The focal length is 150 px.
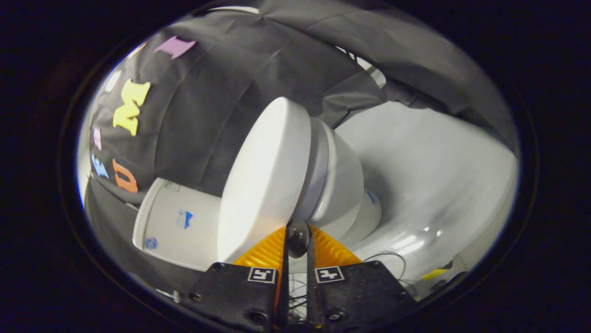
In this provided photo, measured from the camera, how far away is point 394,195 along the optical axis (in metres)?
0.47

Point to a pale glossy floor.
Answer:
(430, 185)

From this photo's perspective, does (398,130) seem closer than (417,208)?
No

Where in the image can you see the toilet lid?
[266,180]

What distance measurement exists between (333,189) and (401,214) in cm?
39.2

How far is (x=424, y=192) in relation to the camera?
36.3cm

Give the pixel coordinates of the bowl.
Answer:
[340,185]

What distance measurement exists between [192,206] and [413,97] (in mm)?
1078

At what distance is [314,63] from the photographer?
0.60m

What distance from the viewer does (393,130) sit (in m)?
0.58

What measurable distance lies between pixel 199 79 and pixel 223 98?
0.755 ft

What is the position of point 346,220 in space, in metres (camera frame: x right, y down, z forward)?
(0.087, 0.111, 0.251)

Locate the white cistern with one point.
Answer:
[177,222]

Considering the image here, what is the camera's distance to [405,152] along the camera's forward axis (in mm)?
491

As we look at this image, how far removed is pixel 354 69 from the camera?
60.7 cm

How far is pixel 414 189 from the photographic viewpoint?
402mm

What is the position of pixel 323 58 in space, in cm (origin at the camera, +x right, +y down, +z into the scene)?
(12.6, -67.0, 56.5)

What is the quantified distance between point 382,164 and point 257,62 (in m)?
0.88

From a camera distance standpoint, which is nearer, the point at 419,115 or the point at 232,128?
the point at 419,115

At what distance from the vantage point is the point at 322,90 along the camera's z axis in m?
0.76

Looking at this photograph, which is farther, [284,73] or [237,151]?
[237,151]
